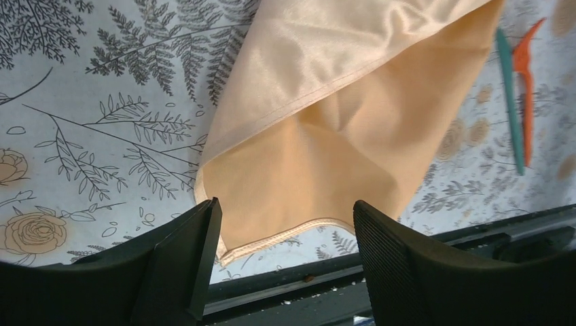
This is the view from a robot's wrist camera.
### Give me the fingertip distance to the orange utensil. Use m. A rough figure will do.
0.28

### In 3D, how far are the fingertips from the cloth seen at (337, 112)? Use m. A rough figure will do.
0.07

